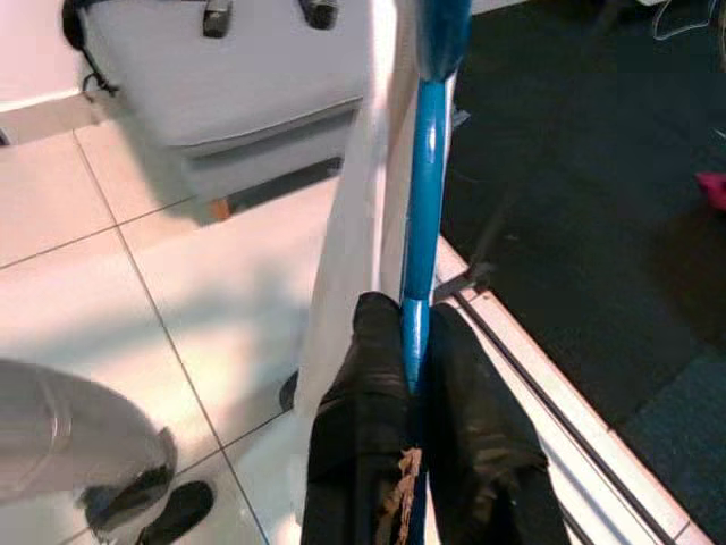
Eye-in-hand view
[request] How far off is the surface at 643,443 from whoever took this picture (cm)?
[reply] about 83.6cm
[request] Given the surface at 191,385 and the surface at 489,391, return the one closer to the camera.
[reply] the surface at 489,391
[request] When you look at this picture and think about how far things are from the camera, which would you say is nearer, the surface at 60,190 or the surface at 379,376?
[reply] the surface at 379,376
[request] I want to know how far the surface at 315,478 is from the surface at 191,385. [cm]
[reply] about 85.7cm
[request] Between the surface at 241,366 and the surface at 315,478, which is at greater depth?
[reply] the surface at 241,366
